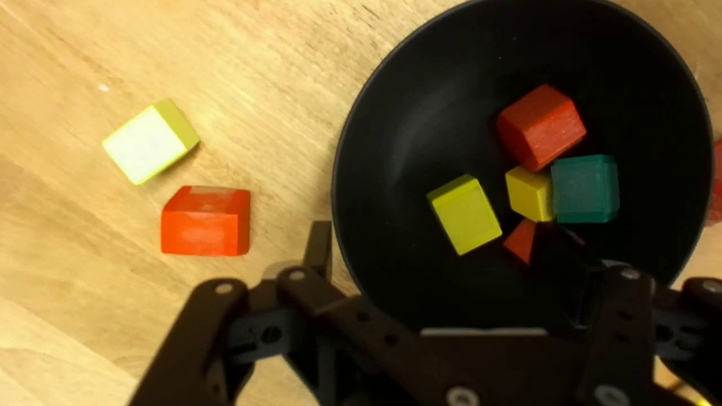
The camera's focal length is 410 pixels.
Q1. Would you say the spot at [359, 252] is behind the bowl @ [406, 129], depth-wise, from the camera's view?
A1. no

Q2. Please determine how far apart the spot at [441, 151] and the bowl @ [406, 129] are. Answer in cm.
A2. My estimate is 2.6 cm.

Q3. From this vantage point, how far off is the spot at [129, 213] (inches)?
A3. I'd estimate 9.7 in.

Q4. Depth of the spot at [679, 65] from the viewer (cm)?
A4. It's roughly 17.9 cm from the lens.

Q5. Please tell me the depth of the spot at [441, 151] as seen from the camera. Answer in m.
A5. I'd estimate 0.241 m.

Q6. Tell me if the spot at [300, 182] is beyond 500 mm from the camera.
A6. no

